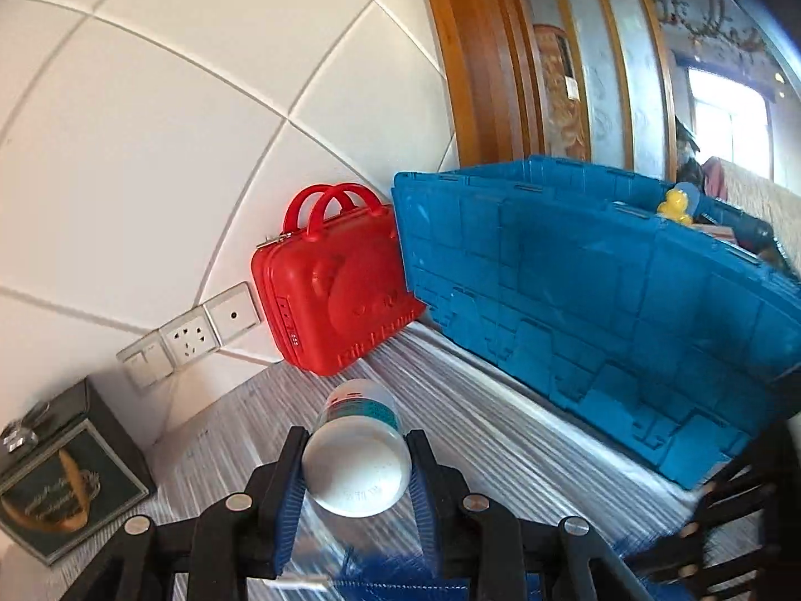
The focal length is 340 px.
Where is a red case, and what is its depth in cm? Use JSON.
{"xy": [333, 303], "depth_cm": 48.7}
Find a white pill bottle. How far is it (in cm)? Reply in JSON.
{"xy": [356, 460], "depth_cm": 10.2}
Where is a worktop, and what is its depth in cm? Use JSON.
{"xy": [495, 414], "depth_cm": 43.9}
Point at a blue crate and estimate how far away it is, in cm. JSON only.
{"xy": [606, 308], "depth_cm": 25.2}
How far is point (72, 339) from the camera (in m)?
0.370
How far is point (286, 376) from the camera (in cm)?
59.5
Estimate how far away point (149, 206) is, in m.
0.392
